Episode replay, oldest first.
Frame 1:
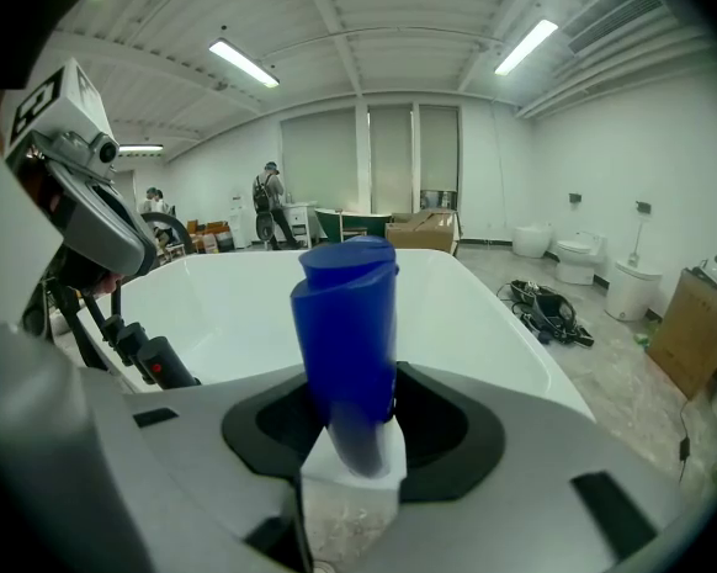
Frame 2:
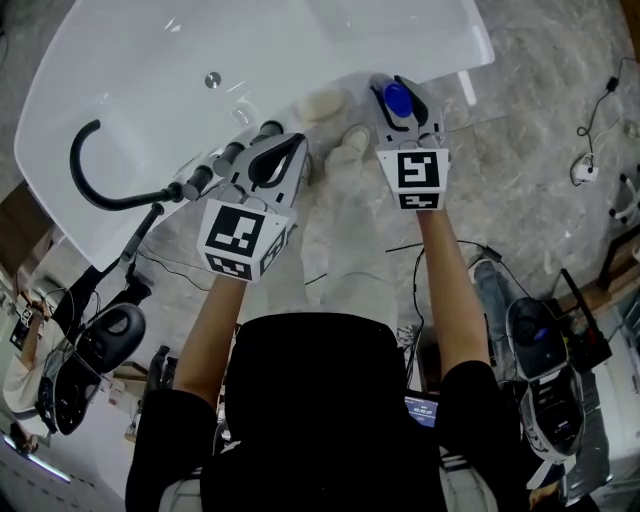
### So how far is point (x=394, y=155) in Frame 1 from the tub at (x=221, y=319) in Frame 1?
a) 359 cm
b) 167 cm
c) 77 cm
a

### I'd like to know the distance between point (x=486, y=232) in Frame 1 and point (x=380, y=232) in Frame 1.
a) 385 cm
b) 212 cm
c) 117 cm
b

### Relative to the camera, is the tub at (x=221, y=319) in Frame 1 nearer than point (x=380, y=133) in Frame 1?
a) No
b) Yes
b

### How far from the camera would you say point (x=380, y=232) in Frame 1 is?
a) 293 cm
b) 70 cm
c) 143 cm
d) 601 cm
a

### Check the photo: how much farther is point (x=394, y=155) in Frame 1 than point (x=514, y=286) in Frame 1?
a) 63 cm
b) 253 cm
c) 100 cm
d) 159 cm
d

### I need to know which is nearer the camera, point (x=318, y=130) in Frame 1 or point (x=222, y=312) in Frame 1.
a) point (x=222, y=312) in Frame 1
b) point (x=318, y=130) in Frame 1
a

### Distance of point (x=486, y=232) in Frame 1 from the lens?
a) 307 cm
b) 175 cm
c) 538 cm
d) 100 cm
a

